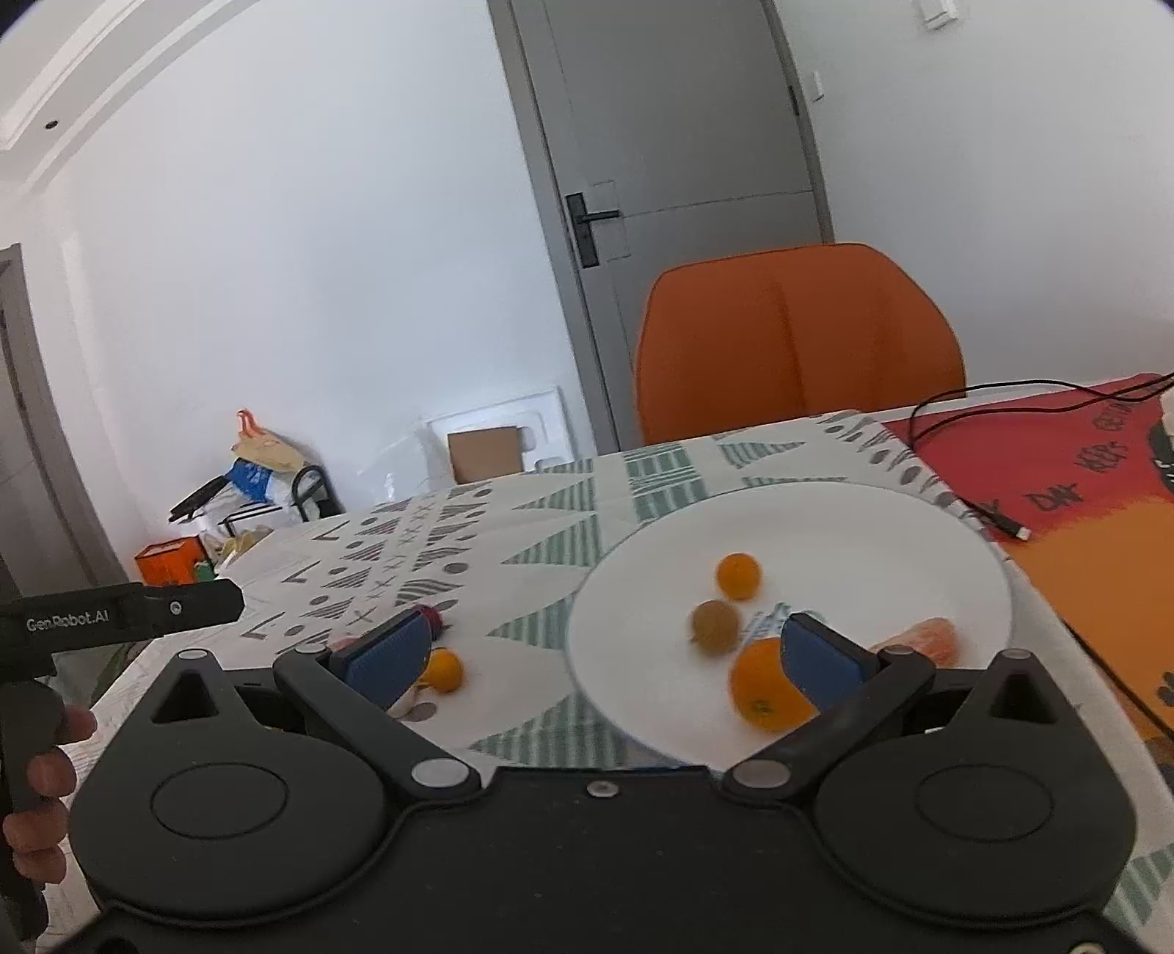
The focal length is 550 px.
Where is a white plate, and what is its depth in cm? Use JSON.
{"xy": [878, 561], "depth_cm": 26.1}
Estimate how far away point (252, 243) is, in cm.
149.3
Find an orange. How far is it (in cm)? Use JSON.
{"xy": [739, 574], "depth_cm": 27.5}
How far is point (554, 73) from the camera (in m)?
1.302
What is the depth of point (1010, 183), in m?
0.627
